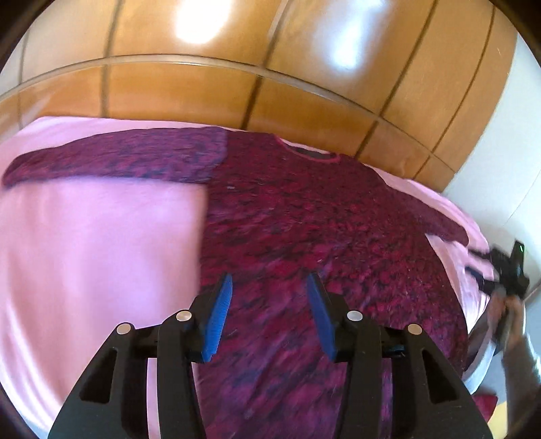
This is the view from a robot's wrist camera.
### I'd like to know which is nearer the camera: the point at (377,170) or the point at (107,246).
the point at (107,246)

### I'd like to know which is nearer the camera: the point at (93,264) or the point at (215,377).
the point at (215,377)

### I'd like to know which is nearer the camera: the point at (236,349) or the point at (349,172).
the point at (236,349)

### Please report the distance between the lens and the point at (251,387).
~111 millimetres

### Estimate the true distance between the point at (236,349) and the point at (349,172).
~387 millimetres

